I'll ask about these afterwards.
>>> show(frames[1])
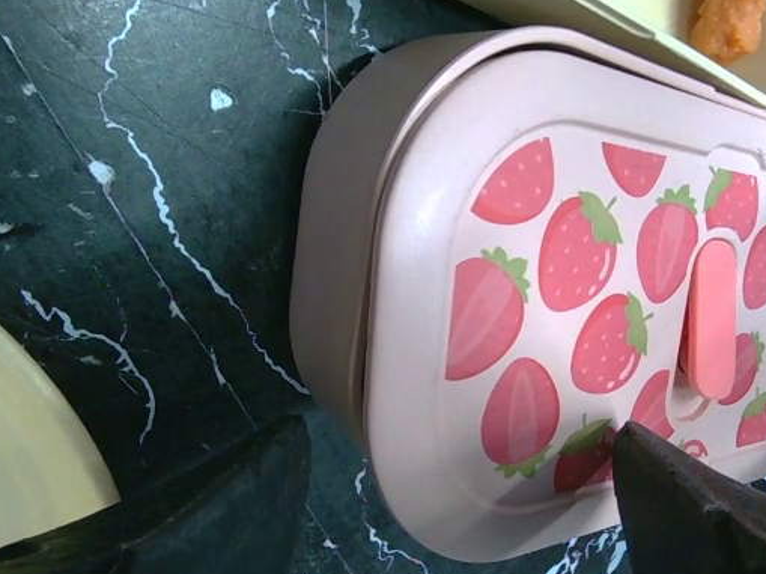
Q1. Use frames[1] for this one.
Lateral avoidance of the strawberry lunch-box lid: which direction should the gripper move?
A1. left

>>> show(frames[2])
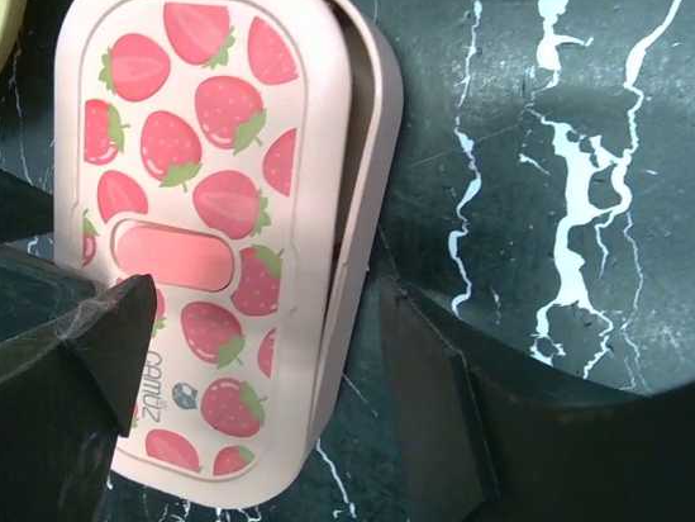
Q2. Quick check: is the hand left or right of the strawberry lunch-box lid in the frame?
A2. right

